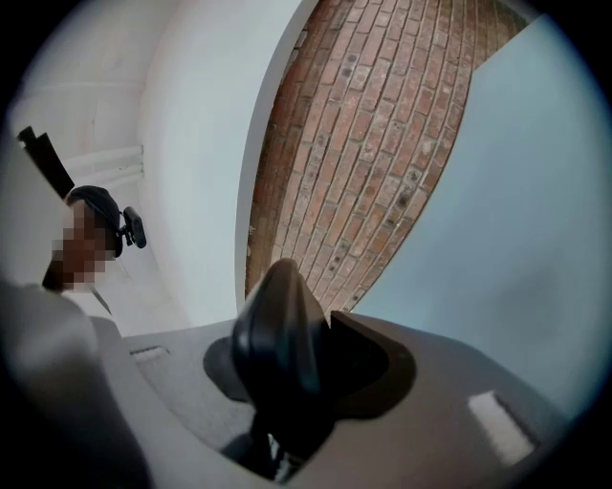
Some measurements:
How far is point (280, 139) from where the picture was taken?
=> 50.1 centimetres
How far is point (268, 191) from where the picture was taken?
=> 61.2 centimetres
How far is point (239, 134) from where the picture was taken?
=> 40.9 centimetres
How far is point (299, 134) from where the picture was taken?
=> 47.0 centimetres
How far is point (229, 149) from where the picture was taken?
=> 44.4 centimetres
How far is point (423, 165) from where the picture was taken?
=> 36.9 centimetres
